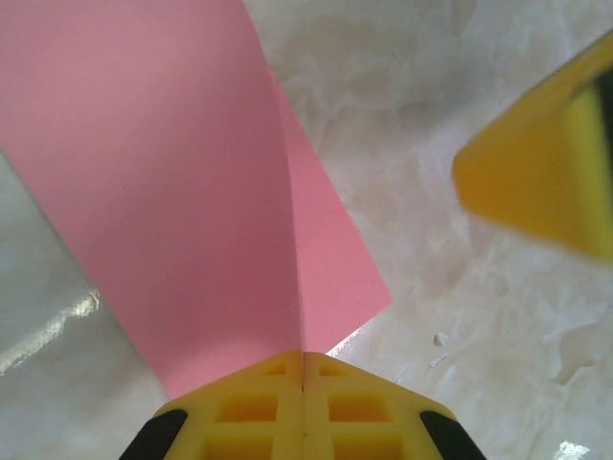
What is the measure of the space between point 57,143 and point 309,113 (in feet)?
0.30

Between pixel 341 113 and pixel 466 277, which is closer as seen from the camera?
pixel 341 113

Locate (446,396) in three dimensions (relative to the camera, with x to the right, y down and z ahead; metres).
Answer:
(0.069, 0.077, 0.177)

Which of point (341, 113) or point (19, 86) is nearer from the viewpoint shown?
point (19, 86)

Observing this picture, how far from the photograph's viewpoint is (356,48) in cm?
16.5

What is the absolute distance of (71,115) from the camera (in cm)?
12.4

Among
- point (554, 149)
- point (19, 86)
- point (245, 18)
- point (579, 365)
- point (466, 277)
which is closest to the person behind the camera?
point (554, 149)

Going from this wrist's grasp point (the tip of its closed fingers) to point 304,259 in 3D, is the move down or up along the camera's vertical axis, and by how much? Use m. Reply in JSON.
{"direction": "up", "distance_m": 0.024}

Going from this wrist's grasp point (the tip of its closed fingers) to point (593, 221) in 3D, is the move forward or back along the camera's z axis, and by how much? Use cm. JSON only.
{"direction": "back", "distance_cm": 3.1}

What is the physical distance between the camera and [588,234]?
2.50 inches

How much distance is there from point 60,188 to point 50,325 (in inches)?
1.74

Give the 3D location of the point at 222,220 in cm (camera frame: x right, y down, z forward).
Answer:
(-2.9, -0.5, 14.1)

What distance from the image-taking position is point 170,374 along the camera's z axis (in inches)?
5.21

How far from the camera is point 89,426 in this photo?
0.12 metres

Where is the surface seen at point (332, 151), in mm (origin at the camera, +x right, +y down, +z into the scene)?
(14, -34, 159)

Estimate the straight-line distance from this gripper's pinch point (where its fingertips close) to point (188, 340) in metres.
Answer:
0.06

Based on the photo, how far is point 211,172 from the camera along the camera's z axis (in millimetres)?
140

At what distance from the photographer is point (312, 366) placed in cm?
8.1

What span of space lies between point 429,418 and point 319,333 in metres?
0.10

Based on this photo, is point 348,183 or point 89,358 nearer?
point 89,358

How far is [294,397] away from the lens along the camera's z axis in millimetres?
68

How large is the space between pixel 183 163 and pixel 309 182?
0.164 feet

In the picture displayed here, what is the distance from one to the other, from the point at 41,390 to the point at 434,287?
15.8 cm

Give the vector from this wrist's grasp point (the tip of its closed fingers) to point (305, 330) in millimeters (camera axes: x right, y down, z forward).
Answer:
(1, 5, 58)

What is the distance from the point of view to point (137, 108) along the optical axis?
13.1cm

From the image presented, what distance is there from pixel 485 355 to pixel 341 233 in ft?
0.33

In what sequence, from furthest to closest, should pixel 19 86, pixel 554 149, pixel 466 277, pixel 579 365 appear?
1. pixel 579 365
2. pixel 466 277
3. pixel 19 86
4. pixel 554 149
